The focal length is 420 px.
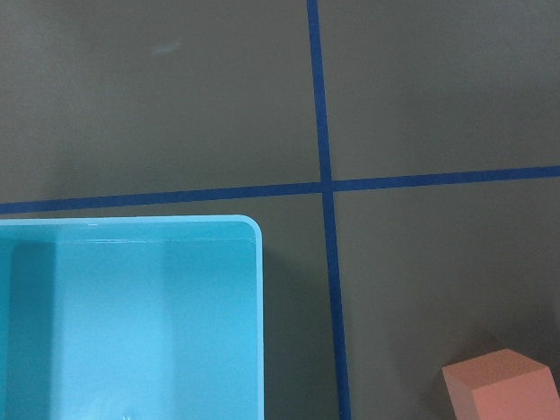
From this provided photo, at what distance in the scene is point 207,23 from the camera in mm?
406

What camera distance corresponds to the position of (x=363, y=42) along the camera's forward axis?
0.401 m

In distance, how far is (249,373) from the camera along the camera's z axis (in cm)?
36.9

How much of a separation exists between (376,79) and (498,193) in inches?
6.12

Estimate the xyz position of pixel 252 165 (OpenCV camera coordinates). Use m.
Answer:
(-0.026, -0.042, 0.391)

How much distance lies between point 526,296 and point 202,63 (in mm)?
370

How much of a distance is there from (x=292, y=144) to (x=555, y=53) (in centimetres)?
26.7

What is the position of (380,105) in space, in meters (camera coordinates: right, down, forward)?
(0.096, -0.099, 0.394)

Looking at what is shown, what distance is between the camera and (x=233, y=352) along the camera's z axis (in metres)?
0.371

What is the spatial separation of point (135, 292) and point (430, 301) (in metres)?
0.266

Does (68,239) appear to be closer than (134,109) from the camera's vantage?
Yes

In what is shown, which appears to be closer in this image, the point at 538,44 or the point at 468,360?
the point at 468,360

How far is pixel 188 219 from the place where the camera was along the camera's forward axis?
0.281 metres

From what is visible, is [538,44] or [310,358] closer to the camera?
[310,358]

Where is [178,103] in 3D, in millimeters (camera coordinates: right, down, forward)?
(-97, -102, 398)

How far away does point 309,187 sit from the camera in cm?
38.8

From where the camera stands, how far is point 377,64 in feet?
1.307

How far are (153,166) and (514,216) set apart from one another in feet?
1.107

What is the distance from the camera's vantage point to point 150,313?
376mm

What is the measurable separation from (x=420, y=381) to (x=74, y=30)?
0.464 m

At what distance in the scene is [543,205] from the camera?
1.252ft
